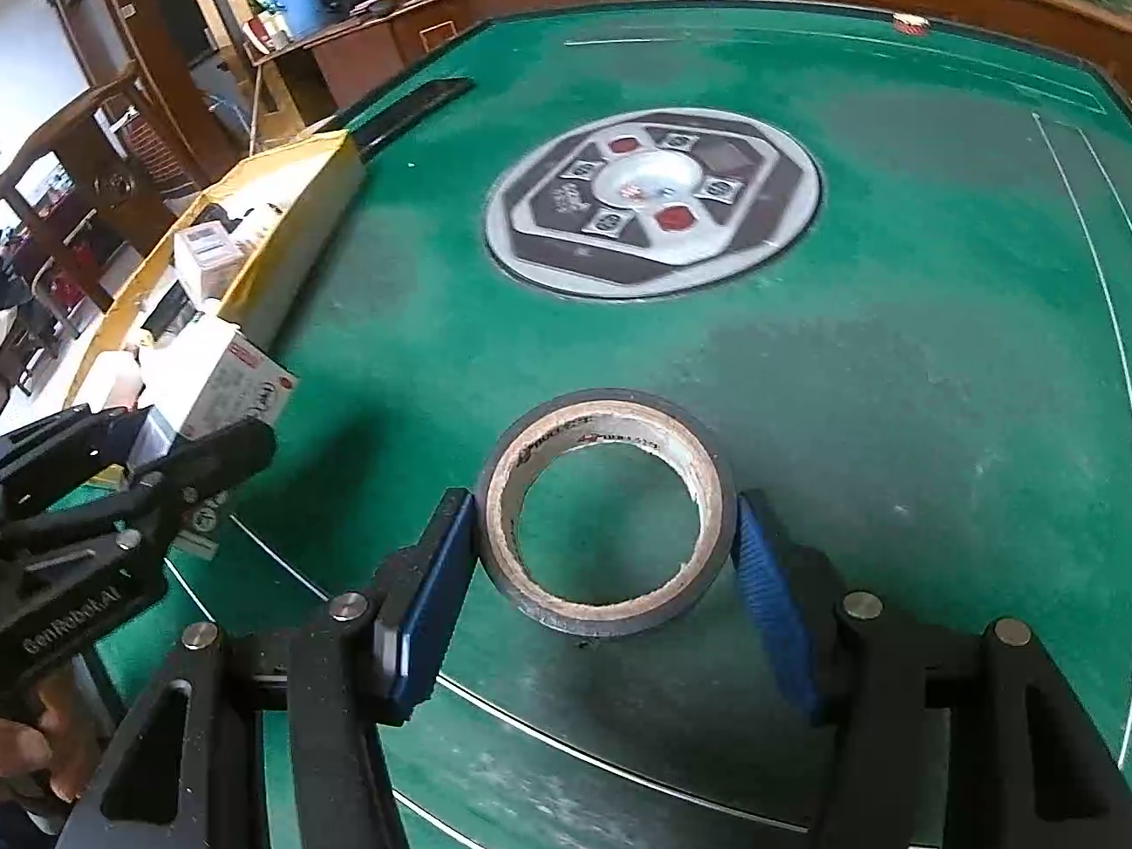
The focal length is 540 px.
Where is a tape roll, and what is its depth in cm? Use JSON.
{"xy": [581, 419], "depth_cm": 12.5}
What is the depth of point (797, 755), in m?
0.112
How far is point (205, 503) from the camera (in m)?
0.140
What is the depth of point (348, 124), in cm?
50.1
